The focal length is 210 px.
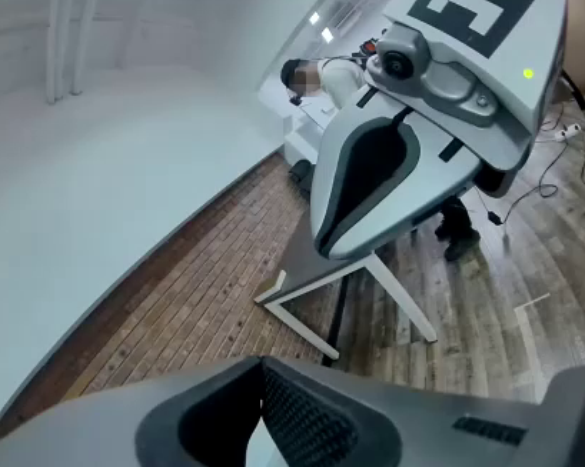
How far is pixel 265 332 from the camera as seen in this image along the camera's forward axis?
1.296 meters

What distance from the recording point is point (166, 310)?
38.02 inches

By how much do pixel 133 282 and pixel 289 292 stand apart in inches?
33.28

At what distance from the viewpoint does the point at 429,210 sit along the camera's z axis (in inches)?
4.17

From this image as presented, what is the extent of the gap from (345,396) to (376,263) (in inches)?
36.38

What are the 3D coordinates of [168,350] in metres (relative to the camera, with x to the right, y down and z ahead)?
(-0.605, 0.581, 0.868)

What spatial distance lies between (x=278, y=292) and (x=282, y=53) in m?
2.635

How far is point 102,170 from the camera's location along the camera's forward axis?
3.058 feet

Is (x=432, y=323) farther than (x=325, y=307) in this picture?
No

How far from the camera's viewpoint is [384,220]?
0.115 m

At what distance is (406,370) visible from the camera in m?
1.063

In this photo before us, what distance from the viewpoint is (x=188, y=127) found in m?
1.584

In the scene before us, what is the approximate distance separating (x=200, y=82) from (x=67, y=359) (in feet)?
9.301

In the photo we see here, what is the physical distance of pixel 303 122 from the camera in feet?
9.888

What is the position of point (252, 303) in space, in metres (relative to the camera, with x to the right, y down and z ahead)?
(-0.255, 0.458, 1.345)

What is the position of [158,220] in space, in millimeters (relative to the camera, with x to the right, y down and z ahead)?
(-722, -82, 1039)

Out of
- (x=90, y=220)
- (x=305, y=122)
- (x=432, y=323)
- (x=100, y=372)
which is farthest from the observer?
(x=305, y=122)

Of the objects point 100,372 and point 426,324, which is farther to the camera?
point 426,324

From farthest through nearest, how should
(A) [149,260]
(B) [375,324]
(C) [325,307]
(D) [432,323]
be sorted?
(C) [325,307] > (B) [375,324] > (D) [432,323] > (A) [149,260]

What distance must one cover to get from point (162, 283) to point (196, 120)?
4.805ft

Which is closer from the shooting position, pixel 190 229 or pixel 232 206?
pixel 190 229

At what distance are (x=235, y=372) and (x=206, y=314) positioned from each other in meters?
1.189

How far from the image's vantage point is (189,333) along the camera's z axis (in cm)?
98.6
